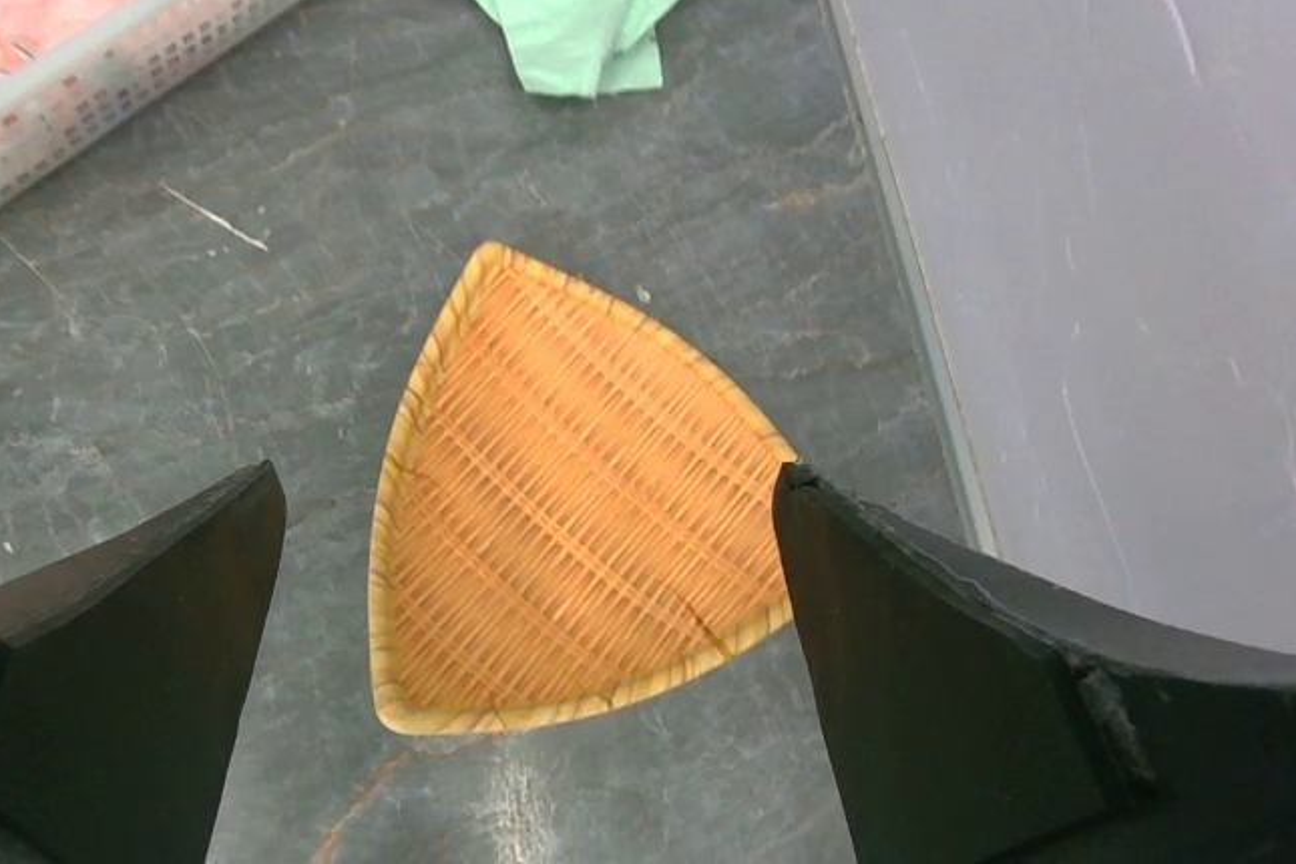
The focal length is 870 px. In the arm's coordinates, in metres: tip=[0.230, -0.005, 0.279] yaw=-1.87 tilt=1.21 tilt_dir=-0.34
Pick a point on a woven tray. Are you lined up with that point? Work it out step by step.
Woven tray: at (579, 573)
Spot straight below the gripper: (477, 599)
Gap right in the picture ≈ 0.048 m
Gap up in the picture ≈ 0.014 m
Picture right, in the arm's axes = (cos(yaw), sin(yaw)) = (cos(-1.87), sin(-1.87)) = (-0.295, -0.956)
Picture up, in the arm's axes = (-sin(yaw), cos(yaw)) = (0.956, -0.295)
Move = gap right × picture right + gap up × picture up = 0.048 × (-0.295, -0.956) + 0.014 × (0.956, -0.295) = (-0.001, -0.050) m
Target = tip + move = (0.230, -0.005) + (-0.001, -0.050) = (0.229, -0.055) m
Distance to move = √((-0.001)² + (-0.050)²) = 0.050 m
Lined up (within 0.02 m)? 0.050 ≥ 0.02, so no
